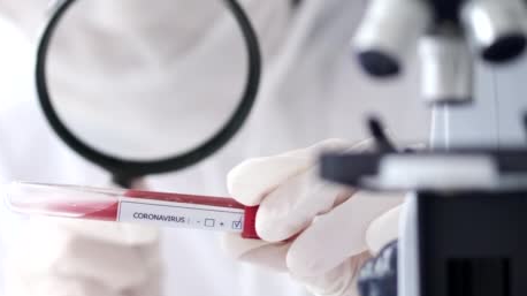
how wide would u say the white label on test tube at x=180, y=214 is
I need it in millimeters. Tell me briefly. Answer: For the white label on test tube at x=180, y=214, the width is 10 mm.
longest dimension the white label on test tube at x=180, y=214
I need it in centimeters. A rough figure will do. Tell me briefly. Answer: The maximum extent of the white label on test tube at x=180, y=214 is roughly 5 cm.
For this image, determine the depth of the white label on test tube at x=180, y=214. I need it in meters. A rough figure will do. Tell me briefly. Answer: The white label on test tube at x=180, y=214 is at a depth of 0.46 m.
